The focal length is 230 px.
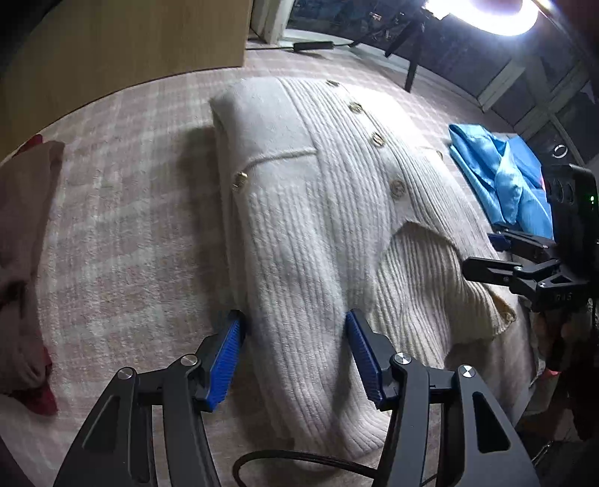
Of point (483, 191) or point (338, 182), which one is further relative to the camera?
point (483, 191)

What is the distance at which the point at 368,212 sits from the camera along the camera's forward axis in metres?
0.130

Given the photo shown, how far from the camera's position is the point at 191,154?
0.178m

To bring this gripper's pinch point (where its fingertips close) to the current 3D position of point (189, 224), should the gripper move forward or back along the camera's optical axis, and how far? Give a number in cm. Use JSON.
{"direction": "forward", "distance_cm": 2.6}

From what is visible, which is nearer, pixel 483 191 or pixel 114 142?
pixel 114 142

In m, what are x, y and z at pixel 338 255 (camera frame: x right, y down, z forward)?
(0.021, 0.002, 0.122)

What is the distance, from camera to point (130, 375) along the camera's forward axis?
0.061 m

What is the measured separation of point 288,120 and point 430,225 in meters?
0.122

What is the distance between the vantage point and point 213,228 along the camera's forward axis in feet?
0.526

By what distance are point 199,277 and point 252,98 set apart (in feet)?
0.430

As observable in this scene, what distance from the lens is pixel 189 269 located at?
0.479ft

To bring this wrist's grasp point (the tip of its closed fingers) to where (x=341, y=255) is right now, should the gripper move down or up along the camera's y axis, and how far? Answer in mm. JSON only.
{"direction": "up", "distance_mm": 32}

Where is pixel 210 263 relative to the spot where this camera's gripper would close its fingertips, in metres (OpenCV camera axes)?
(-0.061, -0.026, 0.021)

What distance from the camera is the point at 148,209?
0.152 meters

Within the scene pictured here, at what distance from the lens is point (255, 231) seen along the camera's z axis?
11.4cm

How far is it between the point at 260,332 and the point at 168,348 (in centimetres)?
7.1

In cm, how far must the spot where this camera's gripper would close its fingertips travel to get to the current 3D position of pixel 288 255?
3.8

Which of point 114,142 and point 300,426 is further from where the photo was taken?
point 114,142

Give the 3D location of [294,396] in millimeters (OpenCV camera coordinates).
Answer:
(-2, 74, 100)

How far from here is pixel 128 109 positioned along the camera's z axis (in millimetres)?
181

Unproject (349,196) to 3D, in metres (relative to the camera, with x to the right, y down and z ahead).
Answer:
(0.030, -0.031, 0.127)

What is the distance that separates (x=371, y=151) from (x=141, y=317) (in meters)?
0.193

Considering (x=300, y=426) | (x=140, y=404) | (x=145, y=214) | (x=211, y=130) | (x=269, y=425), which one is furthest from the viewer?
(x=211, y=130)

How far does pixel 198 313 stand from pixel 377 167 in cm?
15.3

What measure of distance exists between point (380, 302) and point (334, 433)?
83 mm

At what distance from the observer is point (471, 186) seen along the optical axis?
0.258m

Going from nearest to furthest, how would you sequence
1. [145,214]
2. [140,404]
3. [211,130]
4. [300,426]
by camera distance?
1. [140,404]
2. [300,426]
3. [145,214]
4. [211,130]
